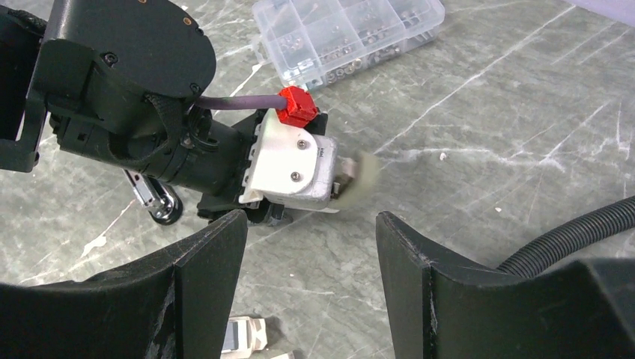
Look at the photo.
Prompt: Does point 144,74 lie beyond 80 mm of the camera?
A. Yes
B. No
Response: A

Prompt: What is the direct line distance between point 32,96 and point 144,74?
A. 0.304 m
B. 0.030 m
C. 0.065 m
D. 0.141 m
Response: C

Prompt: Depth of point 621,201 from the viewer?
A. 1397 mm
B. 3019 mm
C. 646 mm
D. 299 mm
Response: D

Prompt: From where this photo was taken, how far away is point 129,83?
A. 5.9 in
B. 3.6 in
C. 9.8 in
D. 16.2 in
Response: A

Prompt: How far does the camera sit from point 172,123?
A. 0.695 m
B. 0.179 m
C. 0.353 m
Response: B

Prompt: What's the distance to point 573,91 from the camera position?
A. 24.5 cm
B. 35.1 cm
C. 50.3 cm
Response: B

